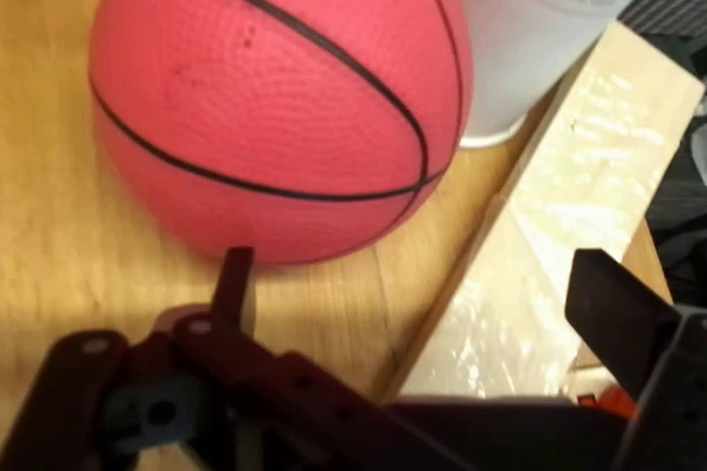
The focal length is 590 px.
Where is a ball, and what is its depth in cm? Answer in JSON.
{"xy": [277, 78], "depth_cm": 14.3}
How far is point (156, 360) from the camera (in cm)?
11.2
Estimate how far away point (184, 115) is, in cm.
14.8
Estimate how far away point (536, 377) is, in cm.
22.2
